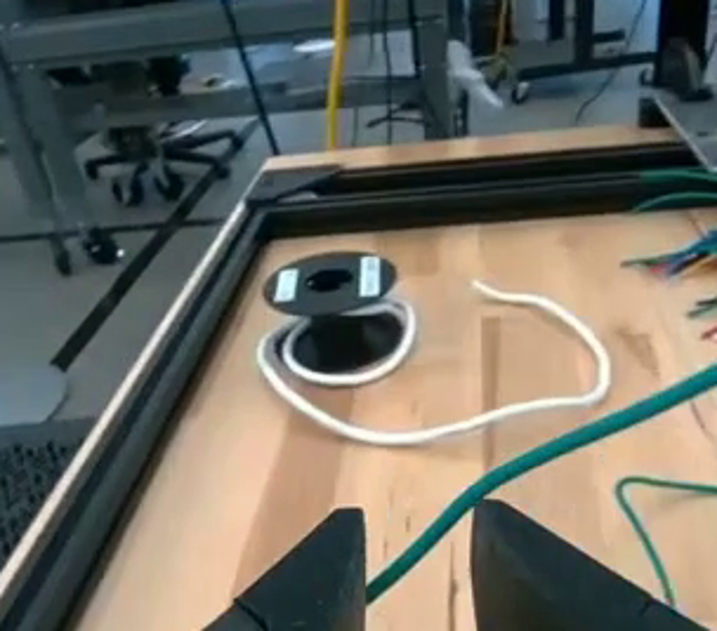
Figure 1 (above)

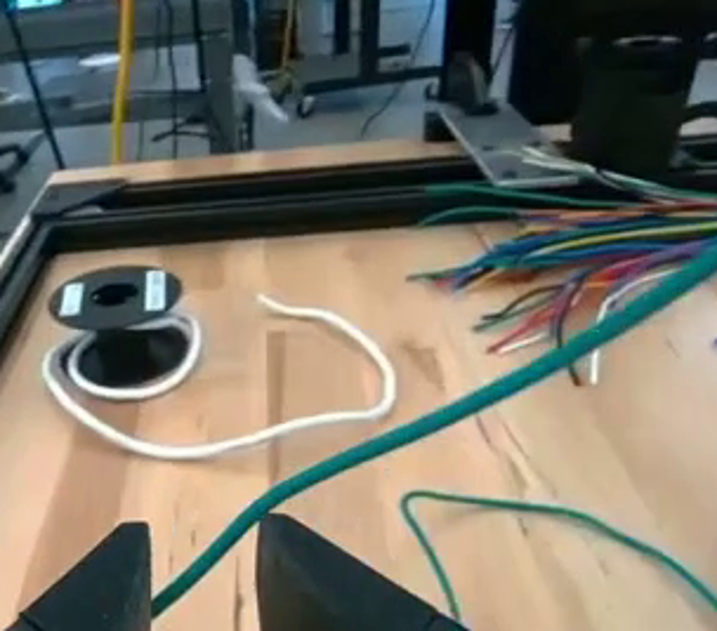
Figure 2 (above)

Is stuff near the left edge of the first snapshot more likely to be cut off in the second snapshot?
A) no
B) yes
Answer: B) yes
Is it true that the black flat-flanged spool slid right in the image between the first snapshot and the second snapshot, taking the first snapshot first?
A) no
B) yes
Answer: A) no
